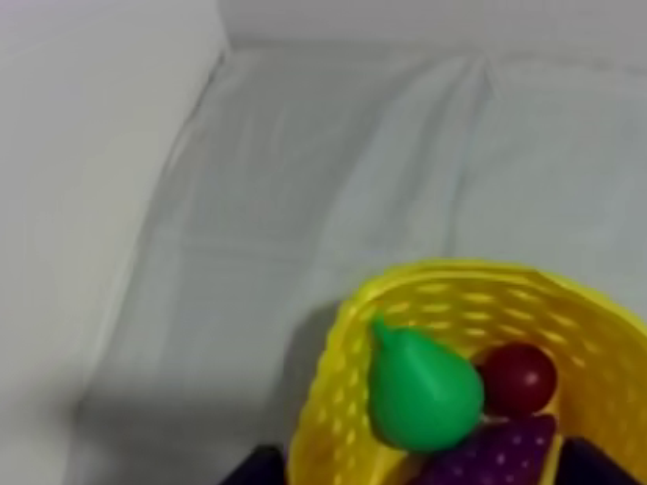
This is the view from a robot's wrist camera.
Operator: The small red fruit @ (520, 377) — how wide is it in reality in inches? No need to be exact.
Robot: 2 inches.
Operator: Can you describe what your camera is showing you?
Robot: I see a yellow basket with a green pear-shaped toy, a shiny dark red ball-like piece and a purple piece with pale dots inside, sitting on a pale grey cloth-like surface.
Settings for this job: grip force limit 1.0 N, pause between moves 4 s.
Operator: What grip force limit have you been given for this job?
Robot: My grip force limit for this job is 1.0 N.
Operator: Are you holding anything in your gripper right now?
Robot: I can't tell for sure, because only the dark tips of my gripper show at the bottom edge, around part of the basket and its contents.
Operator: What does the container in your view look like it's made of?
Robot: It looks like it's made of plastic.
